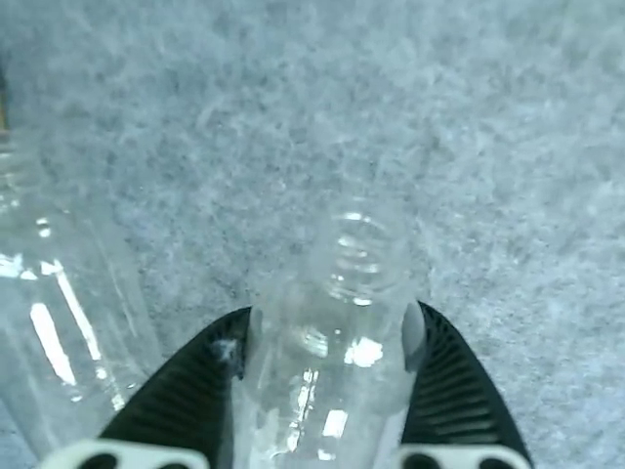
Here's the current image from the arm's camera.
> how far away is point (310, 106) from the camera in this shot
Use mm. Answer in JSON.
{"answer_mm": 106}
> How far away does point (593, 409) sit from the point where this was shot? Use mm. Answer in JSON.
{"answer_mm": 144}
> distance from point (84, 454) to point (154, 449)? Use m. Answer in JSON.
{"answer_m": 0.011}
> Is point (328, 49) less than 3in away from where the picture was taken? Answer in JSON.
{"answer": false}
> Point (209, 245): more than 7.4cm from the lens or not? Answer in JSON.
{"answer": true}
